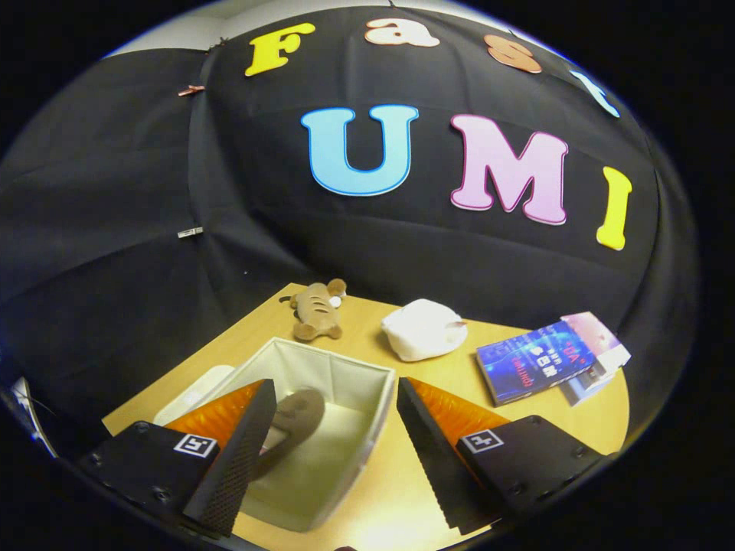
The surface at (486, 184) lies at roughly 556 mm from the camera.
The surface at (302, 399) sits 354 mm from the camera.
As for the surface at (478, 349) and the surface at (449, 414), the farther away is the surface at (478, 349).
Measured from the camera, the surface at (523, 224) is 570 mm away.
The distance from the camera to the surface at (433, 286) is 720 mm.
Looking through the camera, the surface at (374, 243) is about 716 mm away.
